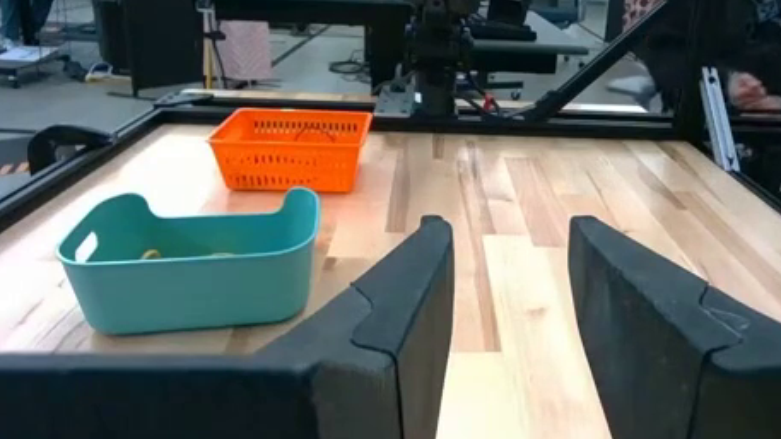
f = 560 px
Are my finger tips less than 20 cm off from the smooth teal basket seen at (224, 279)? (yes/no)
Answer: no
